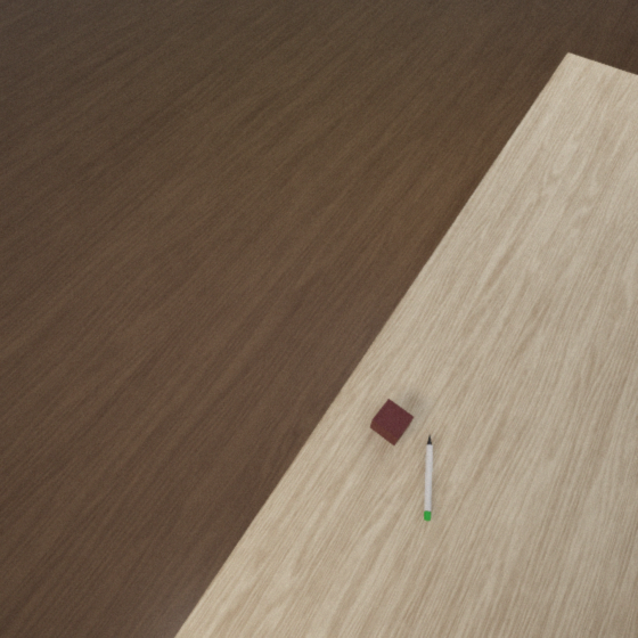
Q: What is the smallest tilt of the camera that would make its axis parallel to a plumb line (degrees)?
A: 31
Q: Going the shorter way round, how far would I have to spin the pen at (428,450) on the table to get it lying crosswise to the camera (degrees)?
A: 82
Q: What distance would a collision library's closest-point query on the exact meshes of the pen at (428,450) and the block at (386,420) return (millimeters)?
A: 27
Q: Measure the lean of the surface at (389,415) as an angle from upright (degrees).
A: 90
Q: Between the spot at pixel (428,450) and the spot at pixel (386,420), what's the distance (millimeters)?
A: 67
